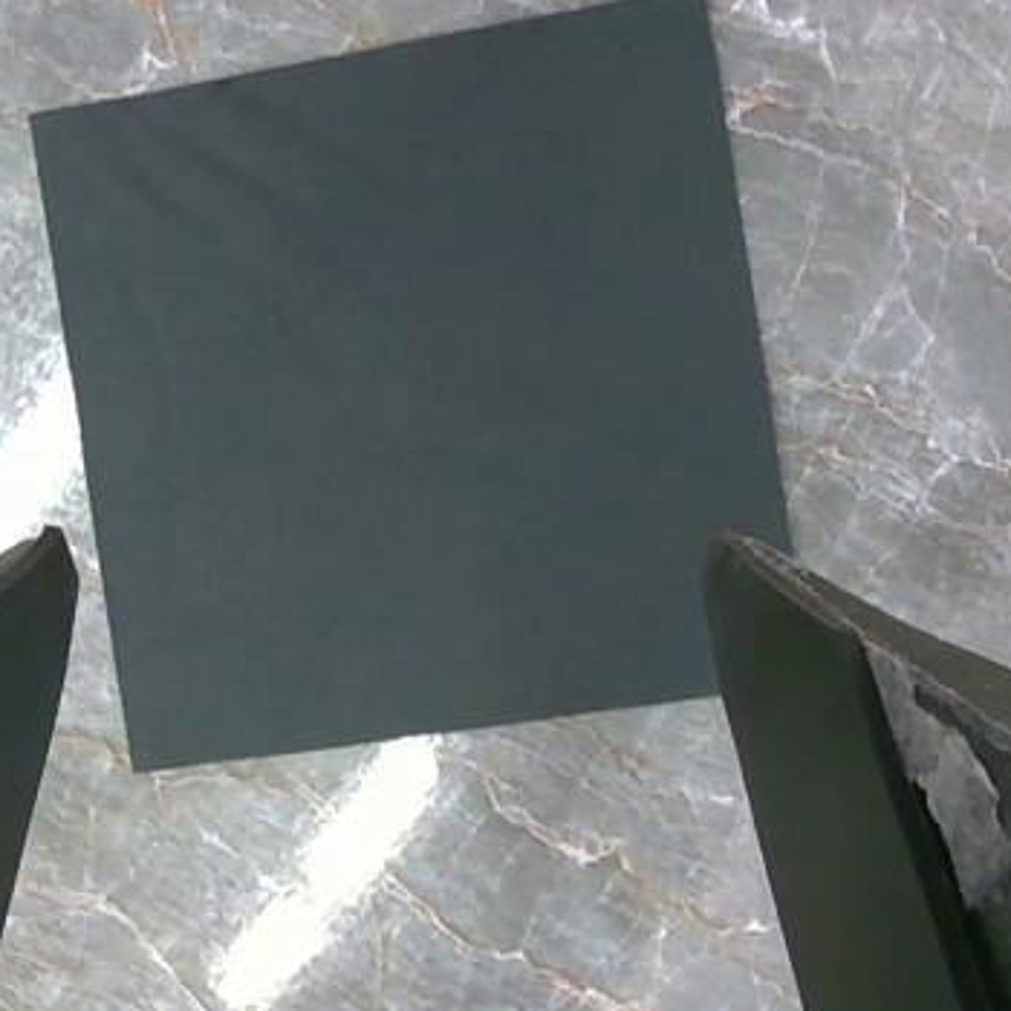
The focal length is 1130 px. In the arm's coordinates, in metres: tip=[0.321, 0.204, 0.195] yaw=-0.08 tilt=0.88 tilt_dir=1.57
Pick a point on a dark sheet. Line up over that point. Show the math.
Dark sheet: pixel (411, 304)
Where the gripper would land: (452, 489)
Gap right in the picture ≈ -0.011 m
Gap up in the picture ≈ 0.053 m
Picture right, in the arm's axes = (cos(yaw), sin(yaw)) = (cos(-0.08), sin(-0.08)) = (0.997, -0.080)
Picture up, in the arm's axes = (-sin(yaw), cos(yaw)) = (0.080, 0.997)
Move = gap right · picture right + gap up · picture up = -0.011 · (0.997, -0.080) + 0.053 · (0.080, 0.997) = (-0.007, 0.054) m
New position = tip + move = (0.321, 0.204) + (-0.007, 0.054) = (0.314, 0.258) m
Length of the move = √((-0.007)² + 0.054²) = 0.054 m
Lined up to begin with (within 0.02 m)? 0.054 ≥ 0.02, so no
